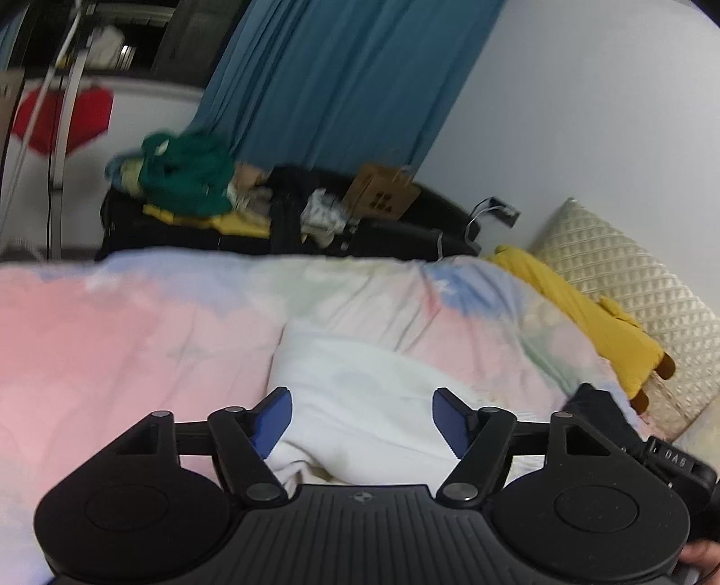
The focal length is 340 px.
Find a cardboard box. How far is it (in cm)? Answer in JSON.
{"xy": [383, 193], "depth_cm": 168.0}
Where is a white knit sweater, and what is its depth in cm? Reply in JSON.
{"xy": [360, 397], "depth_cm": 35.0}
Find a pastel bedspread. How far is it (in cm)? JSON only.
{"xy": [134, 342], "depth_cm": 31.8}
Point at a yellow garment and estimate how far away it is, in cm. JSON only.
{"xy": [585, 315], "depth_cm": 94.7}
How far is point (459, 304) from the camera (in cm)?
77.9
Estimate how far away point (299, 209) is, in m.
1.216
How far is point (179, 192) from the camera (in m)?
0.935
